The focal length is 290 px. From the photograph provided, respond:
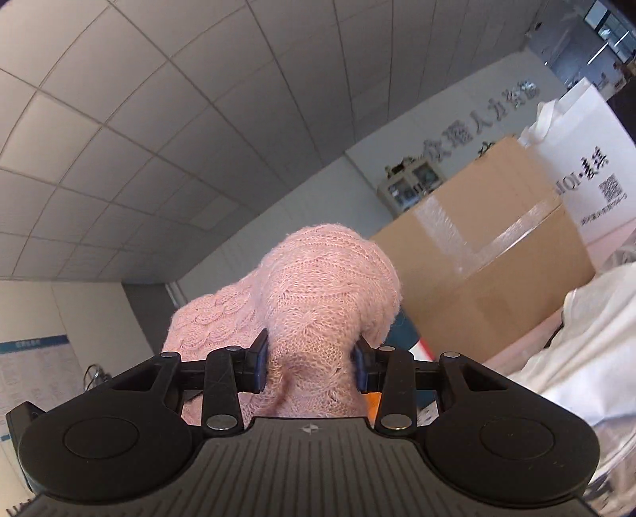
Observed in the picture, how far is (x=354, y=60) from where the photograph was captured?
7.466 feet

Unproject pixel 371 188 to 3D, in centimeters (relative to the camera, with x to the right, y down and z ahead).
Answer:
(87.0, -104.6, 392.9)

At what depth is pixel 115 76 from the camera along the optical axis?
3.865ft

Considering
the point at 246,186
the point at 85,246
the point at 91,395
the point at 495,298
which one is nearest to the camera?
the point at 91,395

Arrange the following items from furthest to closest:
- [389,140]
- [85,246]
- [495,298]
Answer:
[389,140]
[85,246]
[495,298]

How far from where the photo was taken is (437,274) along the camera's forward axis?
42.3 cm

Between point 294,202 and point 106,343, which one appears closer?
point 106,343

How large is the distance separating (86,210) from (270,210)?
2.663 metres

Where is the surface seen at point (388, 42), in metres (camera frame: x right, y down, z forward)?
(0.781, -2.140, 2.200)

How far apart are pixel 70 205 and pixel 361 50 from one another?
2824 millimetres

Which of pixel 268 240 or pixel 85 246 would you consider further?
pixel 268 240

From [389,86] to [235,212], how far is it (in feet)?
8.284

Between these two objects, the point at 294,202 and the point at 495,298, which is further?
the point at 294,202

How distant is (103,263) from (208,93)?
2.180 metres

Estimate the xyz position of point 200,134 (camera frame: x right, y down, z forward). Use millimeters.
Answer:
(-876, -1058, 2137)

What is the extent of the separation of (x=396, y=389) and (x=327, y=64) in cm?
275.4

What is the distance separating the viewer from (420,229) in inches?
17.03

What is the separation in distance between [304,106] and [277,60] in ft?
2.516

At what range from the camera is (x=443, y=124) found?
3.637m

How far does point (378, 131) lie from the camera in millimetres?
3856

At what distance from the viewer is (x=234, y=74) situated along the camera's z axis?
1.763 m

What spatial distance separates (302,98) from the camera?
2.465 metres

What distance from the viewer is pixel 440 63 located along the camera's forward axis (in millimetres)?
2892
